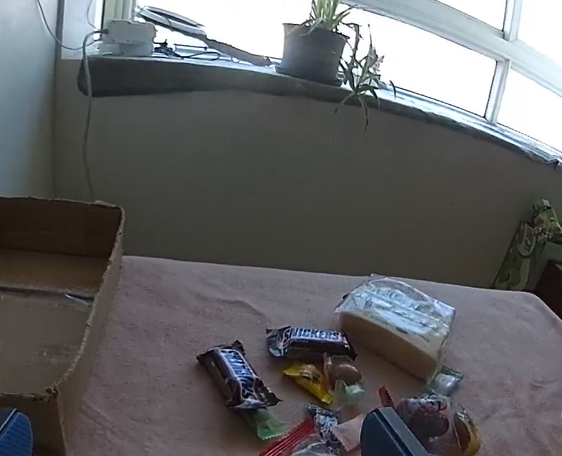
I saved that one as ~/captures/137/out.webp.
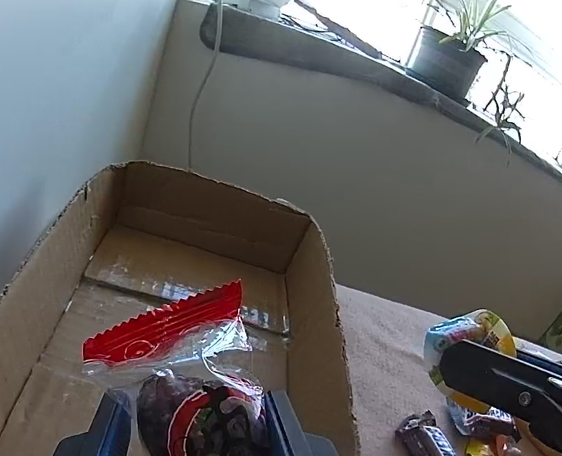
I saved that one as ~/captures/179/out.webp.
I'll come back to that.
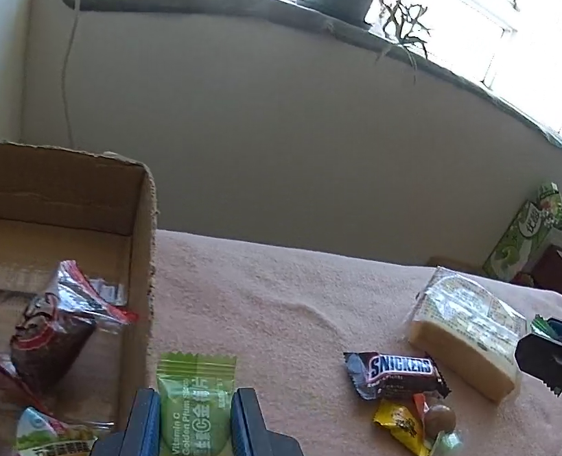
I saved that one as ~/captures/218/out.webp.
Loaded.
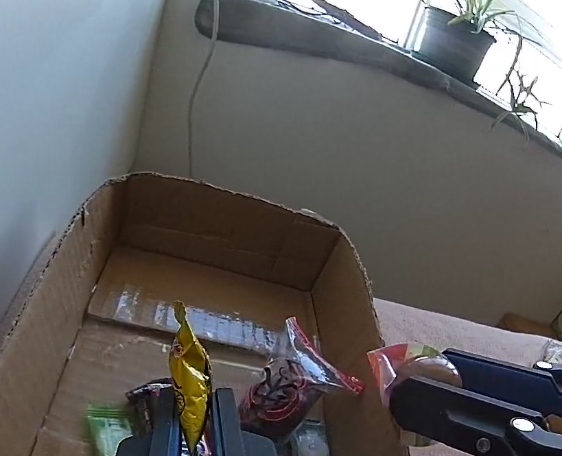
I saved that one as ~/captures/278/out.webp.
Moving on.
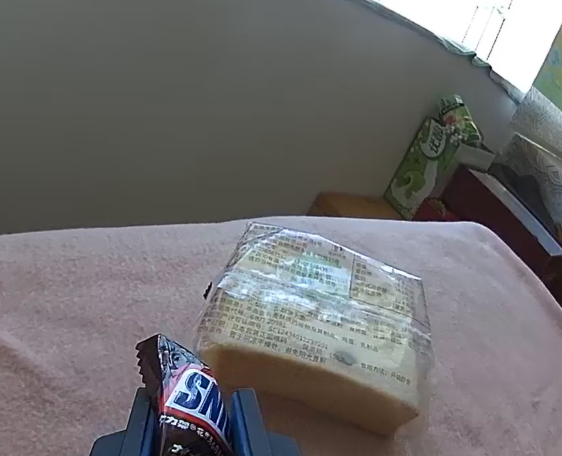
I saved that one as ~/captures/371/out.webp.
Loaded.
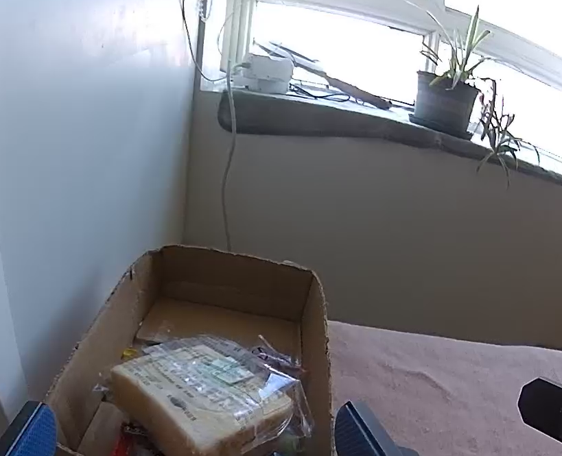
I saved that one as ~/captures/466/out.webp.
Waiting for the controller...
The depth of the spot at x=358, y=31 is 138 cm.
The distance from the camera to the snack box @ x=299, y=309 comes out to 41 cm.
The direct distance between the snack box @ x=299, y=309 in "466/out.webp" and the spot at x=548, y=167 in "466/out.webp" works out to 75 cm.
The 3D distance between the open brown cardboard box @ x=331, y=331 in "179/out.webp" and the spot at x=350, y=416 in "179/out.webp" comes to 6 cm.
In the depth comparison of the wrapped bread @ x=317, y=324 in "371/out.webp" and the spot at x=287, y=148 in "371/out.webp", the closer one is the wrapped bread @ x=317, y=324 in "371/out.webp".
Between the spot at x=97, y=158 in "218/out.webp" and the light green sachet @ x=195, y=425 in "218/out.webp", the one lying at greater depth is the spot at x=97, y=158 in "218/out.webp".
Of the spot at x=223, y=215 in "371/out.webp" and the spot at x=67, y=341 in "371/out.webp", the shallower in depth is the spot at x=67, y=341 in "371/out.webp".
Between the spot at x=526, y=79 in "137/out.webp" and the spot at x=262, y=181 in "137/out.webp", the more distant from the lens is the spot at x=526, y=79 in "137/out.webp".
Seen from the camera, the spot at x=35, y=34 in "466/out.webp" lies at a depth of 20 cm.
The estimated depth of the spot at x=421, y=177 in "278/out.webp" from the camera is 74 cm.
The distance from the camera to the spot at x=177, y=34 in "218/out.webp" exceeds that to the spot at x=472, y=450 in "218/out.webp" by 35 cm.
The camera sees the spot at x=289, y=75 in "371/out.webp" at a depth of 69 cm.
